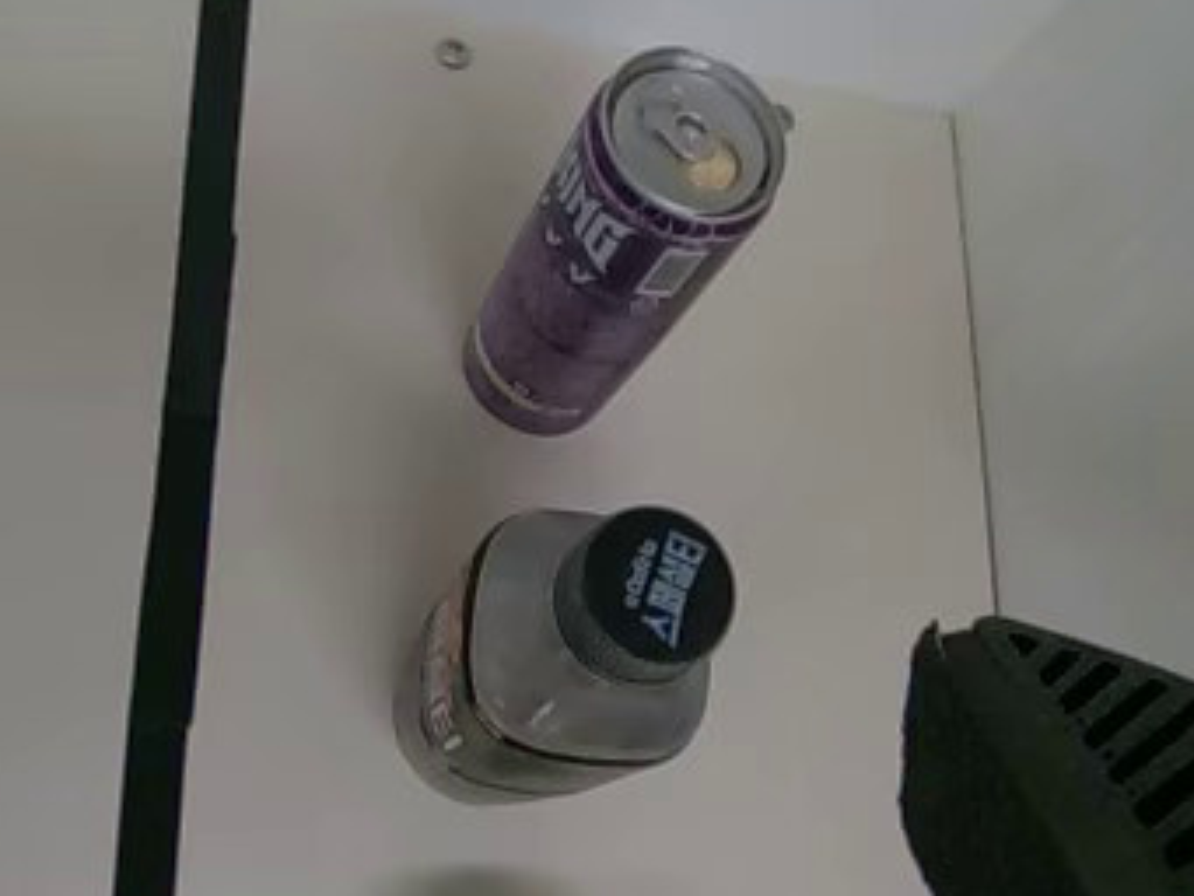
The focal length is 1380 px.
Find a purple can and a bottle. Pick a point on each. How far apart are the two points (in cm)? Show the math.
Purple can: pixel (667, 173), depth ≈ 36.9 cm
Bottle: pixel (558, 673), depth ≈ 33.7 cm
Gap in the image plane ≈ 13.5 cm
Depth gap = 36.9 - 33.7 = 3.2 cm
Total distance = √(gap in the image plane² + depth gap²) = √(13.5² + 3.2²) = 13.9 cm
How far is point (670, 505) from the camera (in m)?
0.512
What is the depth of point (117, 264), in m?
0.476
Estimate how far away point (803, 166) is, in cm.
57.6
